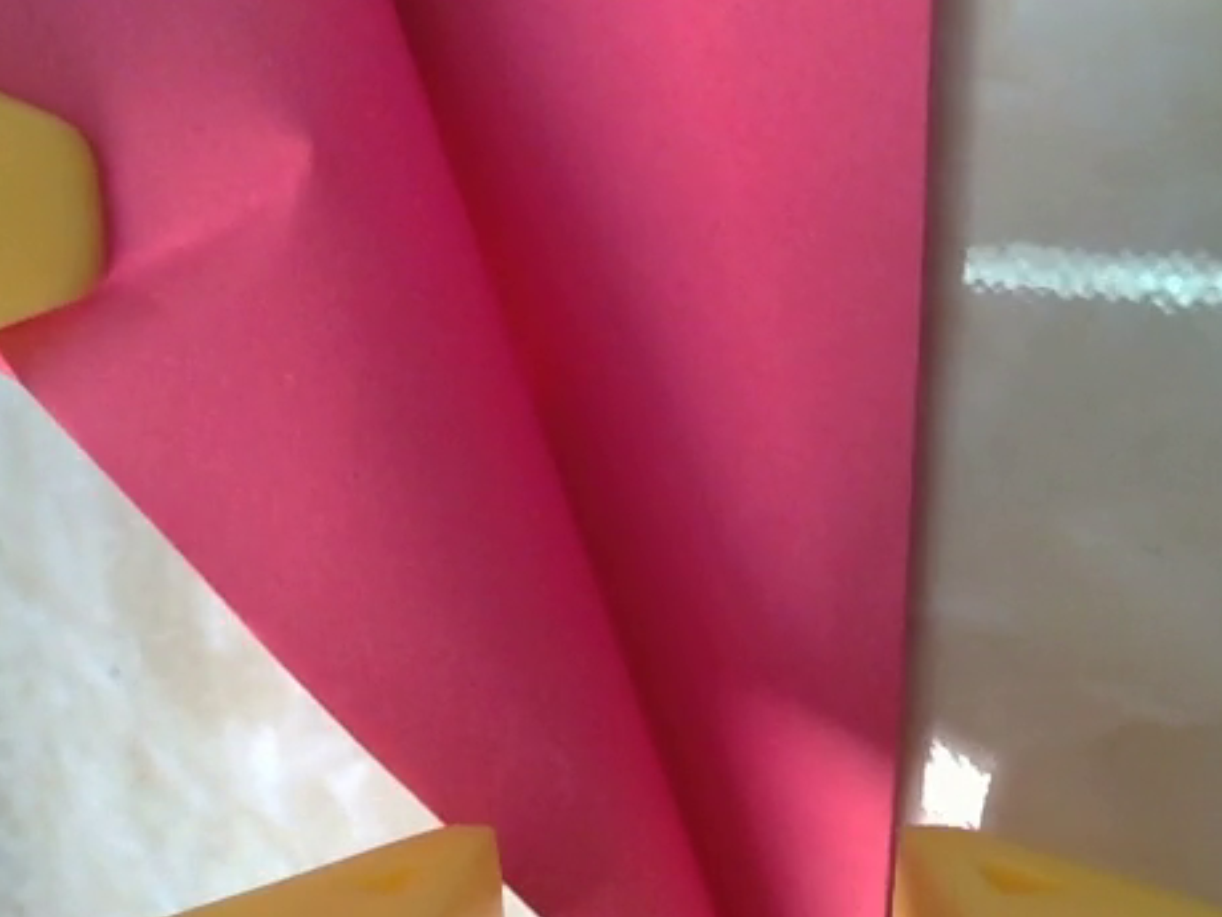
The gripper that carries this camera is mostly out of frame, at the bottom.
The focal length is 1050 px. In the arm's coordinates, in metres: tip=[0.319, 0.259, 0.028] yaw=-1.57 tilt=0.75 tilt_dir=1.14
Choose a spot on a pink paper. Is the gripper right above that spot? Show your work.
Pink paper: pixel (495, 344)
Going straight down, the gripper lands at: (811, 806)
Offset right in the image ≈ -0.034 m
Offset up in the image ≈ 0.047 m
Image right, in the arm's axes = (cos(yaw), sin(yaw)) = (cos(-1.57), sin(-1.57)) = (0.001, -1.000)
Image up, in the arm's axes = (-sin(yaw), cos(yaw)) = (1.000, 0.001)
Move = offset right × image right + offset up × image up = -0.034 × (0.001, -1.000) + 0.047 × (1.000, 0.001) = (0.047, 0.034) m
New position = tip + move = (0.319, 0.259) + (0.047, 0.034) = (0.366, 0.293) m
Distance to move = √(0.047² + 0.034²) = 0.058 m
Lined up (within 0.02 m)? 0.058 ≥ 0.02, so no
